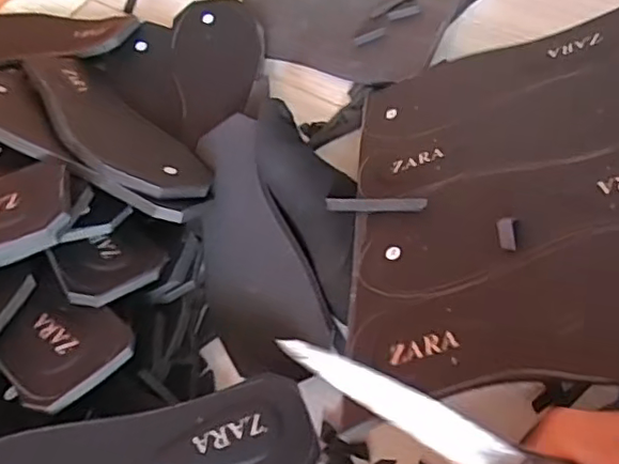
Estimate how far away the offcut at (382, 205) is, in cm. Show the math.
Endpoints: (326, 205), (427, 205)
Real size ≈ 8.1 cm
Size in the image = 427 - 326 = 101 px
Focal length ≈ 600 px
Distance from the camera = focal length * real size / size in the image = 600 * 8.1 / 101 = 48.1 cm
